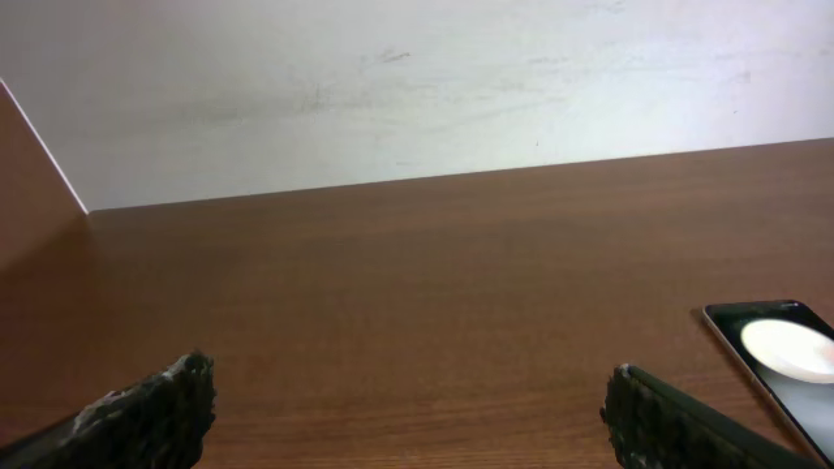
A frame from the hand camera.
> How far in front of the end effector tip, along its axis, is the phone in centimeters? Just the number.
16.5
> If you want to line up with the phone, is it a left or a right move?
right
